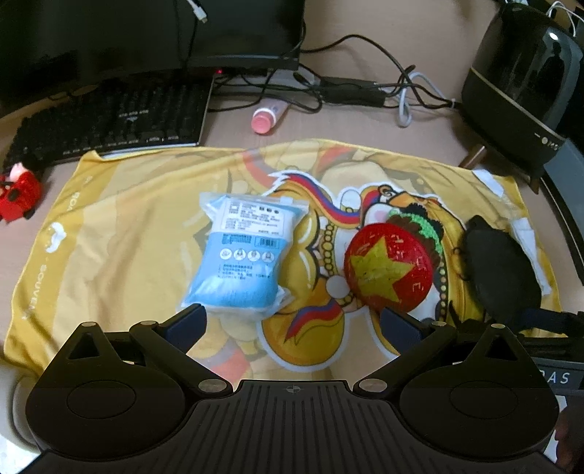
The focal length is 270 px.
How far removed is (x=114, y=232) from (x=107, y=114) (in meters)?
0.21

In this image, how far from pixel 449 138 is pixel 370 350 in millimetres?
411

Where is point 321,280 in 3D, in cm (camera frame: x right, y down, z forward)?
(2.2, 3.4, 24.3)

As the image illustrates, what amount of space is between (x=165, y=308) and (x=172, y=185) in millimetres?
145

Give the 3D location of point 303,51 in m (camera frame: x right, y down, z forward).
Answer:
(0.013, -0.348, 0.417)

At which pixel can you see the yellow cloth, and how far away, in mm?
(109, 255), 231 mm

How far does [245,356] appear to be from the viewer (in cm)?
19.9

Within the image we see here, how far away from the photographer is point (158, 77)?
340mm

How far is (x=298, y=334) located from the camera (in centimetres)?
21.4

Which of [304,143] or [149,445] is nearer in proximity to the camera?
[149,445]

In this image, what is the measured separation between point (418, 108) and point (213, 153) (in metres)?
0.40

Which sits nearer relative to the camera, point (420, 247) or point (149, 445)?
point (149, 445)

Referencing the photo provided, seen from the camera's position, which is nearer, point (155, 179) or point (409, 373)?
point (409, 373)

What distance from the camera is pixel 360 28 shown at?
0.37 metres

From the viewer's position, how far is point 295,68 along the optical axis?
30.3 cm

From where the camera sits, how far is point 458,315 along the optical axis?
233mm

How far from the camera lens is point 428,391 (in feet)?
0.18

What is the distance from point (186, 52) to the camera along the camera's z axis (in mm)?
285
